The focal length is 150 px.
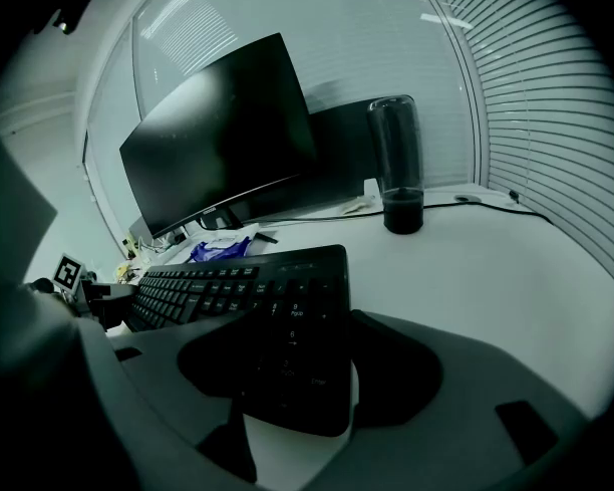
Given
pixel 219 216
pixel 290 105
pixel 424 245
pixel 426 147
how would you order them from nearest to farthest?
pixel 424 245 < pixel 290 105 < pixel 426 147 < pixel 219 216

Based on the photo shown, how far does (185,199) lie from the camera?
34.1 cm

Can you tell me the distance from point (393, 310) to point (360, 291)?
0.146ft

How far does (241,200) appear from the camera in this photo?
1.121 ft

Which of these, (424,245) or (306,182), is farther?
(306,182)

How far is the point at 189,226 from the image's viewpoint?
64.9 cm

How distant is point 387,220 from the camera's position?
24.1 centimetres

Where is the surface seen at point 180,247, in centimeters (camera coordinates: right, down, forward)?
(-53.6, 1.4, 53.3)

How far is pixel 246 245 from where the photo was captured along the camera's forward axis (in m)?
0.30

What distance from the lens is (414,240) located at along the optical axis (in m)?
0.21

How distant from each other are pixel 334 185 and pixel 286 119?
0.21 metres

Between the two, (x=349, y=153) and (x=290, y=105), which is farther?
(x=349, y=153)

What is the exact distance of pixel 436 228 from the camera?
0.692 feet

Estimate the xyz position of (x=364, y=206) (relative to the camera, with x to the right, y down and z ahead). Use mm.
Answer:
(139, -94, 346)

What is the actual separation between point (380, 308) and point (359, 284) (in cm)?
4.2

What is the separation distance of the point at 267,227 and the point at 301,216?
103 mm

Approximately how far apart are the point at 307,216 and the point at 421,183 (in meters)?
0.28

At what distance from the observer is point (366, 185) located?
1.232 feet

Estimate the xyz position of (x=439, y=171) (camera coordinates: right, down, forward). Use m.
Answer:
(0.389, -0.212, 0.329)

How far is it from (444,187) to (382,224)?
28.9 cm

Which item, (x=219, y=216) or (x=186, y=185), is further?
(x=219, y=216)

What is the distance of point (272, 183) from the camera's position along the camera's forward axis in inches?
12.66

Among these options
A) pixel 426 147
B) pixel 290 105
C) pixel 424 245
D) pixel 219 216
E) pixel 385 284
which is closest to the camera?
pixel 385 284
